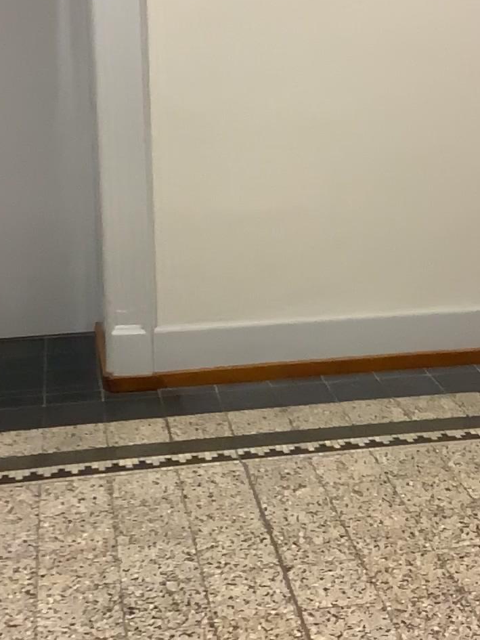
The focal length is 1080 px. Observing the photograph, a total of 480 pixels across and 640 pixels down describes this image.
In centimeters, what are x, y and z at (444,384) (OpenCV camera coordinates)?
(74, 23, 395)

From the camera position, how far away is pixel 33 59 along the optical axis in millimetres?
4251

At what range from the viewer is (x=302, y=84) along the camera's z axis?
12.5 feet

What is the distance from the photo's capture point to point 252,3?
3684 mm

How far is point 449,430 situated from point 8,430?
1441 mm

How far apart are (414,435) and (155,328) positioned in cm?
102

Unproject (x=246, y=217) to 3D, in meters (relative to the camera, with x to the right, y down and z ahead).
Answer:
(0.02, -0.37, 3.92)

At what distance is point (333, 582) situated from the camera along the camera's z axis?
2.73m

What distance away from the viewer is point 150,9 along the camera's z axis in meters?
3.62

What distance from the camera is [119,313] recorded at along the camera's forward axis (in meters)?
3.93

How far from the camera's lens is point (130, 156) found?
3753 mm

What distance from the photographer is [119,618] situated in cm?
261

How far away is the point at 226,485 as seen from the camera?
3231mm

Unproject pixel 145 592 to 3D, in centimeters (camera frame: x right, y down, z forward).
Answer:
(-23, 65, 271)
